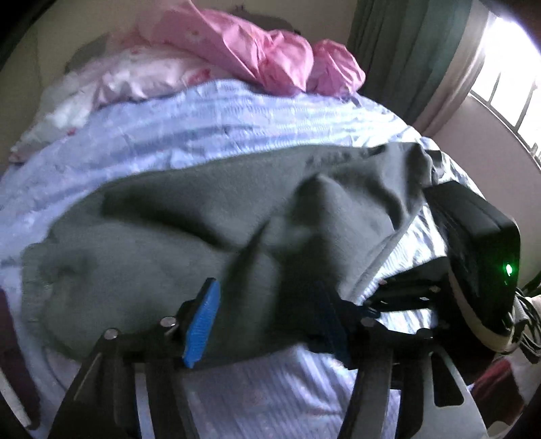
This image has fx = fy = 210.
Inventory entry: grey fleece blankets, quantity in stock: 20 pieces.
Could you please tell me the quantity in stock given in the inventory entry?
20 pieces
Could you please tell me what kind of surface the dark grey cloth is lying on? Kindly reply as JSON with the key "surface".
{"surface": "bed"}
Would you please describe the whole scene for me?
A dark grey piece of fabric is spread out on a bed covered with a light blue patterned sheet, with bunched pink fabric at the far end. Black gripper parts with blue pieces reach in from the bottom, and another black device with a small green light is at the right. A curtain and a bright window can be seen at the upper right.
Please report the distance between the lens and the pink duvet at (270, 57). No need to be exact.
45 centimetres.
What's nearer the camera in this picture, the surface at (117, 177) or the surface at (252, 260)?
The surface at (252, 260).
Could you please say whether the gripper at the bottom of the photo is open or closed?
It is open.
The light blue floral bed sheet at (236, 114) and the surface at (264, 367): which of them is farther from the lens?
The light blue floral bed sheet at (236, 114).
